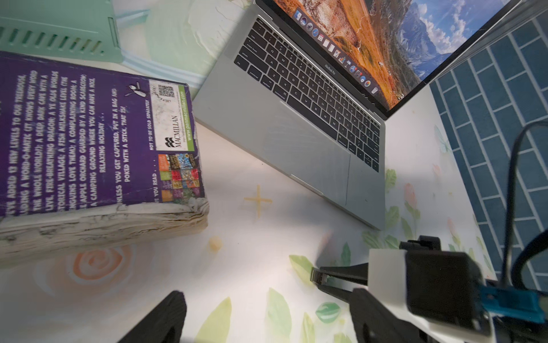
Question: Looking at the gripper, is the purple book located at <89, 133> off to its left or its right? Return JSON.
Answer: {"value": "left"}

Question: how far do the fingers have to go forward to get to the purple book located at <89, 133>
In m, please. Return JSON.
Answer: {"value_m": 0.07}

